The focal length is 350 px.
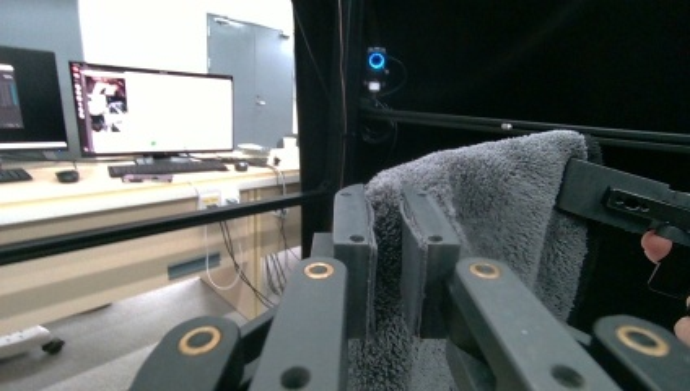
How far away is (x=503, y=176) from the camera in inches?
5.84

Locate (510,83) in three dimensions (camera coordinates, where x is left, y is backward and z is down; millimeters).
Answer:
(-491, -1034, -327)

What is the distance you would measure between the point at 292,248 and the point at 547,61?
4.331 ft

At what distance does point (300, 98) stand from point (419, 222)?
1258 millimetres

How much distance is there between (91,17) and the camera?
344.5 cm

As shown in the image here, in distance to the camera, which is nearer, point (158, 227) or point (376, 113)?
point (158, 227)

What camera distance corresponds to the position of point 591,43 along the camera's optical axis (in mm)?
880

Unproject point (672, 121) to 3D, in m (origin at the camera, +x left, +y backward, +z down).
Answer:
(-0.751, -0.798, -0.167)

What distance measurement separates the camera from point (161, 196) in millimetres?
1242

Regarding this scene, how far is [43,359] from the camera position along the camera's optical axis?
4.525 feet

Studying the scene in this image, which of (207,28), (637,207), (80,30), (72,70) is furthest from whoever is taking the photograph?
(207,28)

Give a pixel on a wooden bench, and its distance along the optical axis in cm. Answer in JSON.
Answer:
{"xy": [98, 184], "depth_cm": 119.8}

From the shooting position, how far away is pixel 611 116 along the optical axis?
0.87 m

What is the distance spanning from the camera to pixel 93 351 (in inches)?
56.71

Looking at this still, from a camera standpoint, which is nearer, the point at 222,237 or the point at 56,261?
the point at 56,261

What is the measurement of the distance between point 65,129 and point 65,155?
108 mm

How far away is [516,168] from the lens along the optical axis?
0.16m

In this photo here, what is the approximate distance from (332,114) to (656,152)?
0.96 meters
